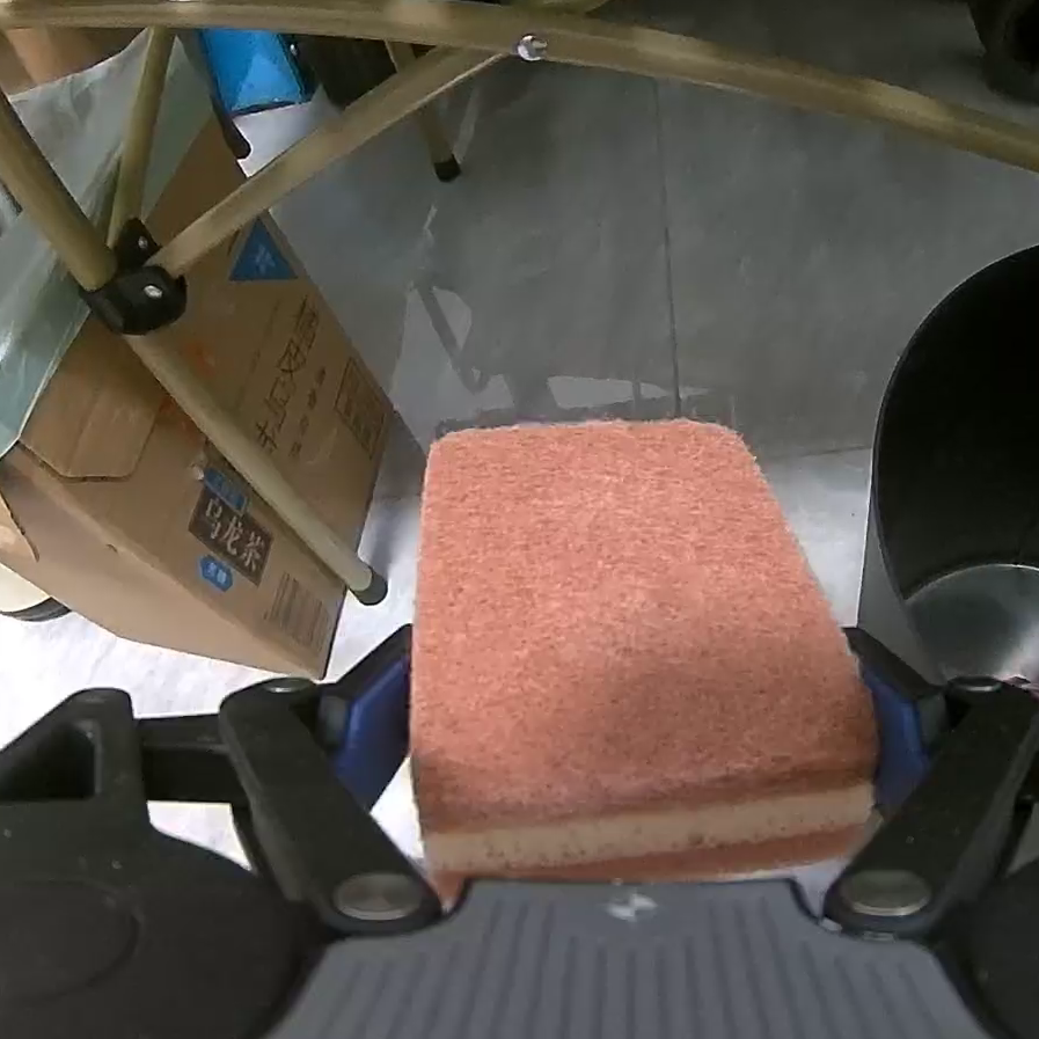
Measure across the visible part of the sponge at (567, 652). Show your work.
Physical span ≈ 6.4 cm
Edges: (413, 656), (844, 645)
Apparent span = sqrt((844 - 413)^2 + (656 - 645)^2) = 431 px
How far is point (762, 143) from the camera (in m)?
0.747
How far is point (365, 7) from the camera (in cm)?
20.7
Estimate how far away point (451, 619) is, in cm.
12.9
